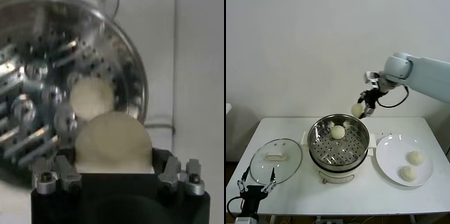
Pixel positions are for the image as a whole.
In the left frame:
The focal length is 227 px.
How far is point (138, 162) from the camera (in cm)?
22.3
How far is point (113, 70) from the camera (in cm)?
42.7
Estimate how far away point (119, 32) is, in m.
0.383
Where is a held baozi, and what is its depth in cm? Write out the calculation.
Location: (113, 143)
Edges: (76, 142), (151, 142)
Apparent span = 151 - 76 = 75 px
Real span ≈ 7.6 cm
Depth = focal length · real span / apparent span = 227 · 7.6 / 75 = 23.0 cm
